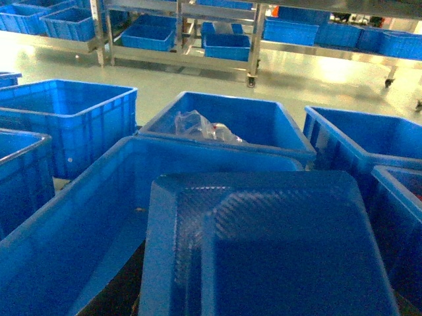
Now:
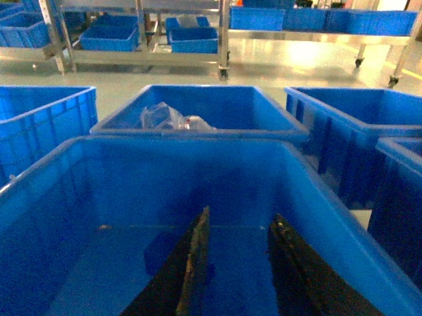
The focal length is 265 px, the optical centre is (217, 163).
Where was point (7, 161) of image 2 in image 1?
[68, 147]
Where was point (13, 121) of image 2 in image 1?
[77, 116]
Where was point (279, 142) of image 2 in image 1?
[289, 159]
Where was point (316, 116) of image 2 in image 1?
[328, 137]
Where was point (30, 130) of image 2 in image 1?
[87, 123]
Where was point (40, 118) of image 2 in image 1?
[95, 114]
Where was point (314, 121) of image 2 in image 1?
[327, 141]
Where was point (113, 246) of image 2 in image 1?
[146, 225]
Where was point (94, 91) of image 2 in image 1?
[136, 92]
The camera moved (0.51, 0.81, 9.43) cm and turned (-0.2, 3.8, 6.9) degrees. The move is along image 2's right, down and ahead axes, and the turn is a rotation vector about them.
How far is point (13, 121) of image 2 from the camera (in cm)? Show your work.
In image 1: (77, 116)
Lens distortion: small
Without the rotation = (77, 116) rotated by (0.2, -3.8, -6.9) degrees = (49, 132)
Disparity in x = 49 − 13 = 36 px
Pixels from centre = 49 − 217 = -168 px
Depth = (focal length × move right − pixels from centre × move ahead) / disparity = (265 × 0.51 − (-168) × 9.43) / 36 = (135.15 − (-1584.24)) / 36 = 1719.39 / 36 = 47.8 cm
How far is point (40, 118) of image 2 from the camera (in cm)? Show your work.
In image 1: (95, 114)
Lens distortion: small
Without the rotation = (95, 114) rotated by (0.2, -3.8, -6.9) degrees = (68, 128)
Disparity in x = 68 − 40 = 28 px
Pixels from centre = 68 − 217 = -149 px
Depth = (focal length × move right − pixels from centre × move ahead) / disparity = (265 × 0.51 − (-149) × 9.43) / 28 = (135.15 − (-1405.07)) / 28 = 1540.22 / 28 = 55.0 cm
